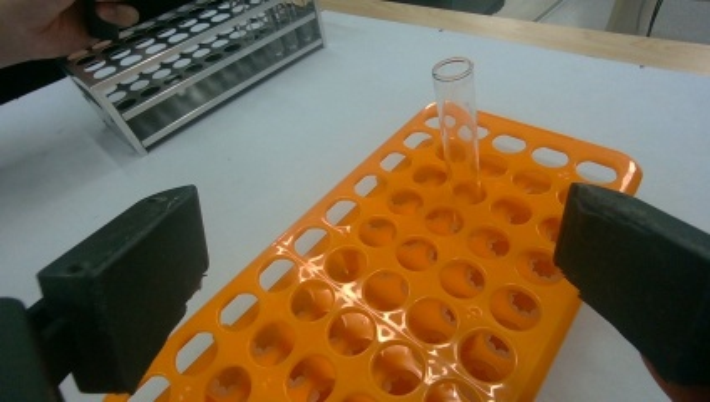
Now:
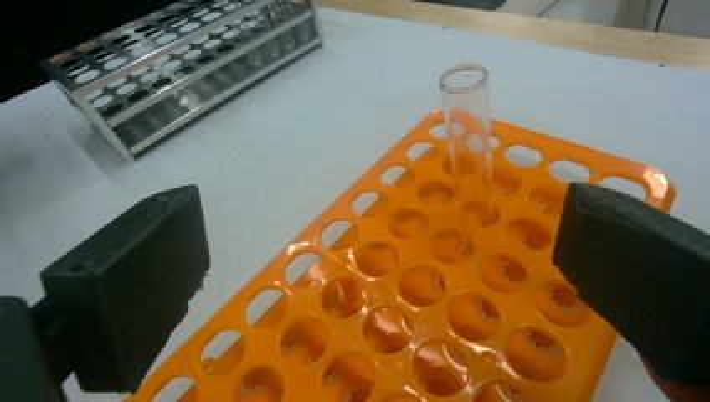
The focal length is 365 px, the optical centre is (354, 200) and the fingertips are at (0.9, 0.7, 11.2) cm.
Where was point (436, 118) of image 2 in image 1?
[430, 111]
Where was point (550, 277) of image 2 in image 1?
[529, 246]
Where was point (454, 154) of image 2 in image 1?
[446, 143]
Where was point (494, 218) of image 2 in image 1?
[482, 197]
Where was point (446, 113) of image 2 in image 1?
[439, 106]
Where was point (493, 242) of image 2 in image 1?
[480, 216]
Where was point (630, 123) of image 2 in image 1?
[611, 118]
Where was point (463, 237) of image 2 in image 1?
[453, 213]
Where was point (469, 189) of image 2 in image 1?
[460, 172]
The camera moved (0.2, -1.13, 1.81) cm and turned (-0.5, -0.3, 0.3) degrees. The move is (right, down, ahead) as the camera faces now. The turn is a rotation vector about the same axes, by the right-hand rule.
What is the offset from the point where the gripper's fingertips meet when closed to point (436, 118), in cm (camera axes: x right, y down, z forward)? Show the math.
Same point in image 1: (430, 111)
Lens distortion: small
With the camera's turn undone = (430, 111) rotated by (0.5, 0.3, -0.3) degrees = (432, 107)
Parallax in y = 107 - 118 = -11 px
Pixels from centre = 107 - 200 = -93 px
Depth = (focal length * move down - pixels from centre * move ahead) / parallax = (365 * (-1.13) - (-93) * 1.81) / (-11) = (-412.45 - (-168.33)) / (-11) = -244.12 / (-11) = 22.2 cm
Right of the camera = (x - centre x) * depth / focal length = (436 - 354) * 22.2 / 365 = 5.0 cm
Down from the camera = (y - centre y) * depth / focal length = (118 - 200) * 22.2 / 365 = -5.0 cm
Offset = (right, down, depth) - fingertips = (5.0, -5.0, 22.2) - (0.9, 0.7, 11.2) = (4.1, -5.7, 11.0) cm
Between the fingers? no
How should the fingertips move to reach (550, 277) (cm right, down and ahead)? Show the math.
Same point in image 1: (529, 246)
Lens distortion: small
With the camera's turn undone = (529, 246) rotated by (0.5, 0.3, -0.3) degrees = (531, 242)
Parallax in y = 242 - 277 = -35 px
Pixels from centre = 242 - 200 = 42 px
Depth = (focal length * move down - pixels from centre * move ahead) / parallax = (365 * (-1.13) - 42 * 1.81) / (-35) = (-412.45 - 76.02) / (-35) = -488.47 / (-35) = 14.0 cm
Right of the camera = (x - centre x) * depth / focal length = (550 - 354) * 14.0 / 365 = 7.5 cm
Down from the camera = (y - centre y) * depth / focal length = (277 - 200) * 14.0 / 365 = 3.0 cm
Offset = (right, down, depth) - fingertips = (7.5, 3.0, 14.0) - (0.9, 0.7, 11.2) = (6.6, 2.3, 2.8) cm
Between the fingers? no
